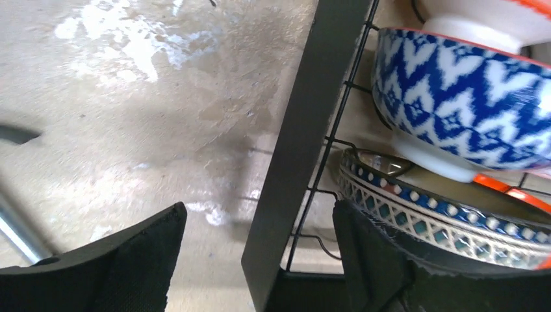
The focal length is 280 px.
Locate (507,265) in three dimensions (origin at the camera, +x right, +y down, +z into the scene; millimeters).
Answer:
(107, 50, 130)

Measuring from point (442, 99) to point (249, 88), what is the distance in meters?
0.107

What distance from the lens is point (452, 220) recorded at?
127 mm

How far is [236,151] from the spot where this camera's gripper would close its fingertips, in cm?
5.2

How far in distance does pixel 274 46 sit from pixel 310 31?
0.025 metres

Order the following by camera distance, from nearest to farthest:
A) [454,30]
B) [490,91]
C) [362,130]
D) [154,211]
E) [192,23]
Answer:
[490,91], [454,30], [192,23], [154,211], [362,130]

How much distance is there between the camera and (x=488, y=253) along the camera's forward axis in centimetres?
12.6

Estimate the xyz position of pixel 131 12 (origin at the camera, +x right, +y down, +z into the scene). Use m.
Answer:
(-0.077, -0.076, 0.144)

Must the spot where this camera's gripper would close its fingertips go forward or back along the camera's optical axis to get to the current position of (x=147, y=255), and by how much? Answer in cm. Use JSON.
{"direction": "back", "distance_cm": 4.6}

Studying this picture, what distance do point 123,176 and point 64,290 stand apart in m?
0.114

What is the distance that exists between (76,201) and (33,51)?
0.270ft

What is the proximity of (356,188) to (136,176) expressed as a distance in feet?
0.435

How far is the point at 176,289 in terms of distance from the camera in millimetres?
202

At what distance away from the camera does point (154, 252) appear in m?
0.109

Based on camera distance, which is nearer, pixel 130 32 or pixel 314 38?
pixel 130 32

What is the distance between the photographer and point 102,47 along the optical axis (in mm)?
144

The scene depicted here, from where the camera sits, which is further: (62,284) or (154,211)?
(154,211)

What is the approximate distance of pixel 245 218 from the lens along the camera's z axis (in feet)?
0.665

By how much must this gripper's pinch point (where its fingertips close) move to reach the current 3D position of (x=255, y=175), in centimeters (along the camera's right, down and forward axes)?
(-0.9, -1.3, 4.7)

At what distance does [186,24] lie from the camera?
0.503 ft

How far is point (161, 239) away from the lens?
0.379 feet

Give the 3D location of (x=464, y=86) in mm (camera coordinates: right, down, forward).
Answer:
(74, -29, 110)

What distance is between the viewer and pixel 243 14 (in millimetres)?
161

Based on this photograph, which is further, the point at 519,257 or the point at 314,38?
the point at 314,38

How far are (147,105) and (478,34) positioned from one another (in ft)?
0.574

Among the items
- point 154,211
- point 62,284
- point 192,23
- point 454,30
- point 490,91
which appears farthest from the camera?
point 154,211

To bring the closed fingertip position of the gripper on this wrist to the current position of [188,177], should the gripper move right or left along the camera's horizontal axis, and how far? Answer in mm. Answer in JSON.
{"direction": "left", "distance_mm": 51}
